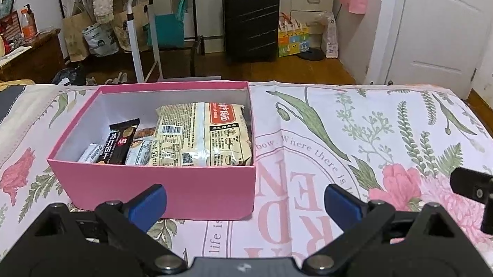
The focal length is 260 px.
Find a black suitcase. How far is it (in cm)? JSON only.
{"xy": [250, 7], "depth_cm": 150.9}
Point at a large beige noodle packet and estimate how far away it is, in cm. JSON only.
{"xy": [200, 133], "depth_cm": 35.9}
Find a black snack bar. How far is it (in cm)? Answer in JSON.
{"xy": [118, 141], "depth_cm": 37.1}
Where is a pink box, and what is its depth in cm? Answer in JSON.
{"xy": [211, 193], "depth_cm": 31.0}
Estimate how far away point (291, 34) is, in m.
1.78
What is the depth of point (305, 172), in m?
0.42
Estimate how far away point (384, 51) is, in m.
1.32
